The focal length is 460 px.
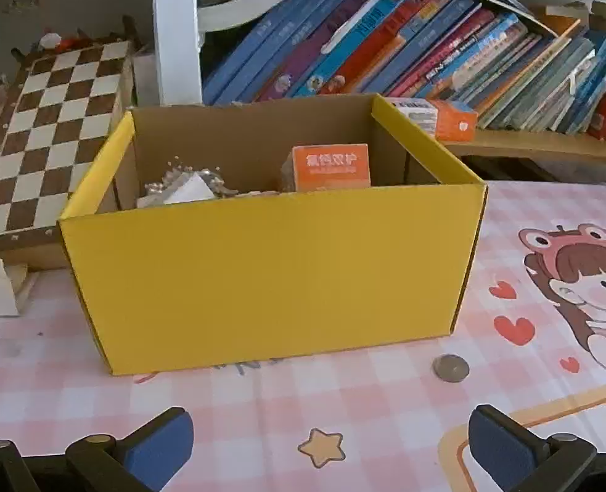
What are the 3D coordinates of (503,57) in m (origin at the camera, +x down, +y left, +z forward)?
(-0.276, -0.277, 0.571)

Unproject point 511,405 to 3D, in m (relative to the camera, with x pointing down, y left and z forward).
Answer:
(0.100, -0.133, 0.259)

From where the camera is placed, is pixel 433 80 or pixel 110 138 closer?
pixel 110 138

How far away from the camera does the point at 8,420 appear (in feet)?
0.801

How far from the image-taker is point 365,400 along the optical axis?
0.268 meters

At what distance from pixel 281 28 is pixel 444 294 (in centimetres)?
39.0

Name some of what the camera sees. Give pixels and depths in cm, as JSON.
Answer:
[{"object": "yellow box", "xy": [270, 276], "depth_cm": 25.7}, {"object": "orange carton", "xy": [331, 168], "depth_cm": 31.5}]

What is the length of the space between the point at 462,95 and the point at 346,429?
50.7 cm

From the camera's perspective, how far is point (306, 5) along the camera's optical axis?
1.652ft

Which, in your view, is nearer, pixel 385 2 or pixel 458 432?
pixel 458 432

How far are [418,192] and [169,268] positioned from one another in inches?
5.56

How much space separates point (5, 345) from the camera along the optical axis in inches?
11.87

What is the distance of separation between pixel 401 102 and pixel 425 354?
13.99 inches

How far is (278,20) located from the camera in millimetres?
509

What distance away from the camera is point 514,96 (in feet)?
1.937

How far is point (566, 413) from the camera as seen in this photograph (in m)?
0.250

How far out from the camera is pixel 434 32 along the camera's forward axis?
535 mm
